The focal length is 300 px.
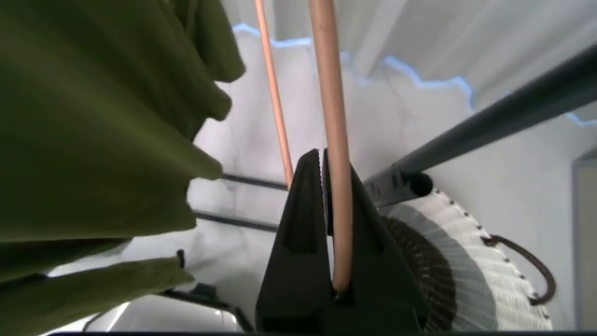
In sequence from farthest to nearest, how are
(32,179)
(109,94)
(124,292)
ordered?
(124,292)
(109,94)
(32,179)

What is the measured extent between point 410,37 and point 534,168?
2.217 ft

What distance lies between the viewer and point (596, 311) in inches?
37.80

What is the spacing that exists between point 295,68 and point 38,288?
98.9cm

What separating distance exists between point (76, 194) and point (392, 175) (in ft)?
1.055

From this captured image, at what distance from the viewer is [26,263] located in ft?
0.837

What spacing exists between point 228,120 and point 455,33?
0.768m

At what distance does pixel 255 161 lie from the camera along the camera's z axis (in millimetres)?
1043

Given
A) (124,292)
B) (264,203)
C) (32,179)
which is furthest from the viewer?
(264,203)

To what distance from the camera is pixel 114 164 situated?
0.328 metres

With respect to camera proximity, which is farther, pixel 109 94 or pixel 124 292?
pixel 124 292

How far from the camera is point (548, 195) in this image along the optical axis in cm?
108.0

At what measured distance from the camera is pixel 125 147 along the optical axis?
32.9cm

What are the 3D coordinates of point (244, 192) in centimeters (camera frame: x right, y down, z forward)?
(-16.9, 8.3, 102.0)

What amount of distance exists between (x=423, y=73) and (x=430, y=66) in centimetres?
4.9

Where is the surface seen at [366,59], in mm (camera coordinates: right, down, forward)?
(240, -368, 1016)

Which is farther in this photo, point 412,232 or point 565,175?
point 565,175

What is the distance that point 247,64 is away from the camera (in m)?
1.119

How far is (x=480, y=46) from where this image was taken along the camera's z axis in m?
0.913

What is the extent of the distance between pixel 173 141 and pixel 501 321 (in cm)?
76.2

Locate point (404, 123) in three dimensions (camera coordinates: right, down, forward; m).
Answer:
(0.396, -0.161, 1.090)

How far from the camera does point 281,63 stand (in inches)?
44.17

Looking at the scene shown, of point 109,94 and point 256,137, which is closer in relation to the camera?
point 109,94
